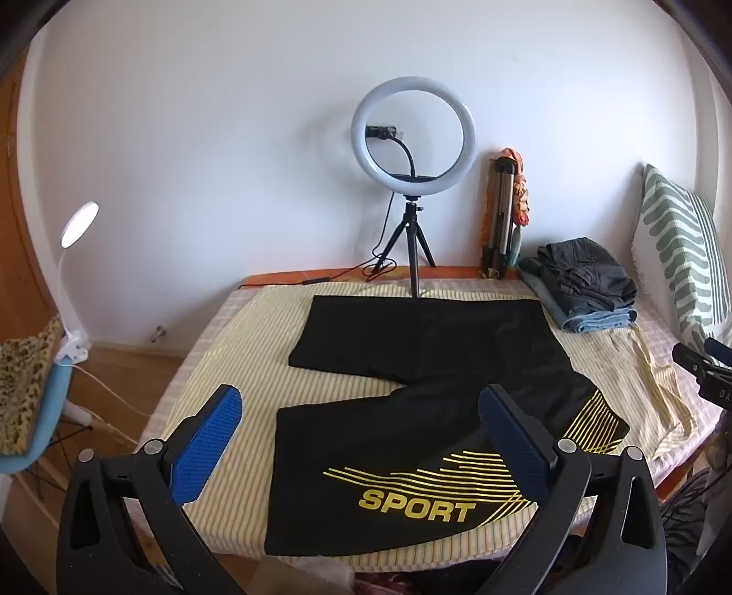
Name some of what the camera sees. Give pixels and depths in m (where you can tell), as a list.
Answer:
- lit clip lamp (80, 224)
- green-patterned pillow (677, 247)
- striped yellow sheet (238, 366): 0.434 m
- ring light (414, 133)
- blue chair (41, 412)

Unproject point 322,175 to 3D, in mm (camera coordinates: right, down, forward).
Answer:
(-90, -297, 596)

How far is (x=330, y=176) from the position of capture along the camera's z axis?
23.53 inches

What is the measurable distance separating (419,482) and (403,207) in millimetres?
567

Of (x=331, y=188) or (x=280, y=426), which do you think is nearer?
(x=280, y=426)

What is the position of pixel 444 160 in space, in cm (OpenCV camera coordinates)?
(18.9, -32.9, 56.4)

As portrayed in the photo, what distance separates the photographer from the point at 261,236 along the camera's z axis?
68.2 centimetres

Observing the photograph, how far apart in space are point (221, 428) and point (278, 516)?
23.3 cm

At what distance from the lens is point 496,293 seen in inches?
22.74

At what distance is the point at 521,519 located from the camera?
0.656 feet

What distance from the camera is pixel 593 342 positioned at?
0.41 meters

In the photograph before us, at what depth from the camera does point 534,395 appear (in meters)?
0.33

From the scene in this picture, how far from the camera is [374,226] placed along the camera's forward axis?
66.4 centimetres

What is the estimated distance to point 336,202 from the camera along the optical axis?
0.63 meters

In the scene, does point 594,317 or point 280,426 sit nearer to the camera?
point 280,426

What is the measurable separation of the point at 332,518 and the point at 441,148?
69.1cm

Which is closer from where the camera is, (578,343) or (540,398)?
(540,398)

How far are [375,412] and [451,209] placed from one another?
0.51 meters
